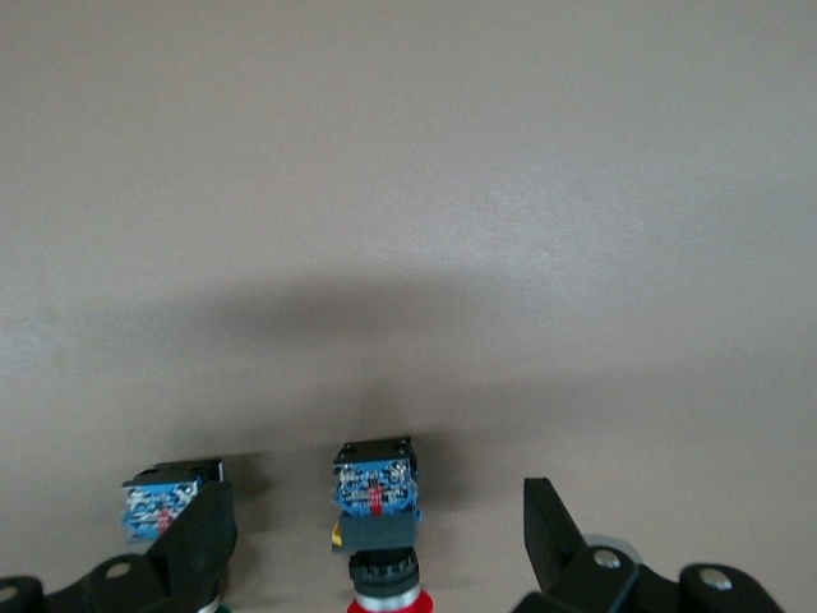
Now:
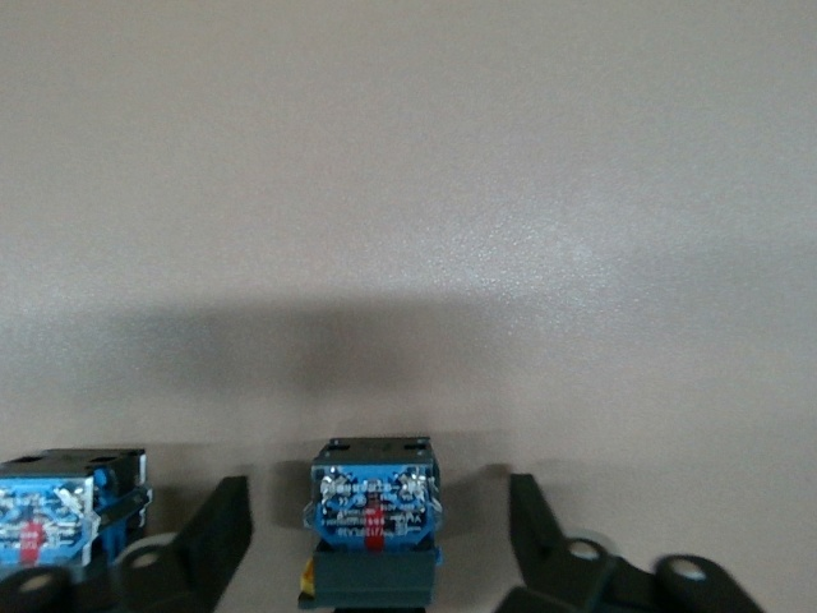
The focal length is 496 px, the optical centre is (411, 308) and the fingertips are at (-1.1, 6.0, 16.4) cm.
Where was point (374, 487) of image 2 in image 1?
[373, 475]
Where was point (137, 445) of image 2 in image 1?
[215, 455]
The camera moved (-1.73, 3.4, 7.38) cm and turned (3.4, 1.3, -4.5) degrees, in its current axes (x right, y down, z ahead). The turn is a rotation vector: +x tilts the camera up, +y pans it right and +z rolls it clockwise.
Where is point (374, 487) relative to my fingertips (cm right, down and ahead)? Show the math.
Match in image 1: (373, 475)
Lens distortion: small
With the camera's turn undone = (373, 475) rotated by (-3.4, -1.3, 4.5) degrees = (346, 505)
Disparity in x = 346 - 374 = -28 px
Pixels from centre = 346 - 411 = -65 px
Depth = (focal length * move right - pixels from centre * move ahead) / disparity = (496 * (-1.73) - (-65) * 7.38) / (-28) = (-858.08 - (-479.7)) / (-28) = -378.38 / (-28) = 13.5 cm
Right of the camera = (x - centre x) * depth / focal length = (374 - 411) * 13.5 / 496 = -1.0 cm
Down from the camera = (y - centre y) * depth / focal length = (487 - 308) * 13.5 / 496 = 4.9 cm
Offset = (right, down, depth) - fingertips = (-1.0, 4.9, 13.5) - (-1.1, 6.0, 16.4) = (0.1, -1.1, -2.9) cm
Would the fingertips close on that exact spot? maybe
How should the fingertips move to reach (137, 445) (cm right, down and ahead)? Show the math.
Match in image 1: (215, 455)
Lens distortion: small
With the camera's turn undone = (215, 455) rotated by (-3.4, -1.3, 4.5) degrees = (186, 472)
Disparity in x = 186 - 137 = 49 px
Pixels from centre = 186 - 411 = -225 px
Depth = (focal length * move right - pixels from centre * move ahead) / disparity = (496 * (-1.73) - (-225) * 7.38) / 49 = (-858.08 - (-1660.5)) / 49 = 802.42 / 49 = 16.4 cm
Right of the camera: about -9.2 cm
Down from the camera: about 4.6 cm
Offset = (right, down, depth) - fingertips = (-9.2, 4.6, 16.4) - (-1.1, 6.0, 16.4) = (-8.1, -1.4, 0.0) cm
Would the fingertips close on that exact spot? no
